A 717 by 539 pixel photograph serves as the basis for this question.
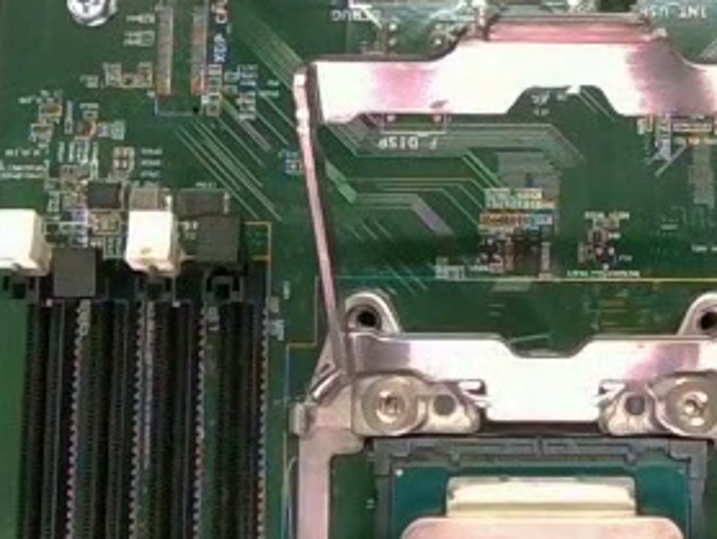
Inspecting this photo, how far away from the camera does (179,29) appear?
0.561 feet

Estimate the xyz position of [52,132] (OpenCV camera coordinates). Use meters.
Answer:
(-0.050, -0.023, 0.174)

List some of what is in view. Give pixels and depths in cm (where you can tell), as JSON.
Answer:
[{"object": "cover", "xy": [558, 76]}, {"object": "socket", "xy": [519, 465], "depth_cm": 15.6}]

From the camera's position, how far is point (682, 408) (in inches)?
6.10

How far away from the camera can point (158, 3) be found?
0.172m

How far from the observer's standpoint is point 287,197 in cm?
16.8

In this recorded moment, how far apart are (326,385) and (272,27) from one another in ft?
0.194

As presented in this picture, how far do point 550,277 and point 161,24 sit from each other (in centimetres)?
7.7

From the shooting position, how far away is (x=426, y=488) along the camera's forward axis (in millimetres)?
158

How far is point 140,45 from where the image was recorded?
6.77 inches

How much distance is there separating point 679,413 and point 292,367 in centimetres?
6.1

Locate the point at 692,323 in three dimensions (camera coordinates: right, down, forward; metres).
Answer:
(0.053, 0.009, 0.159)

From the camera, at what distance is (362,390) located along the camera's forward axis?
161mm

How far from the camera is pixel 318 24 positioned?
0.168 m
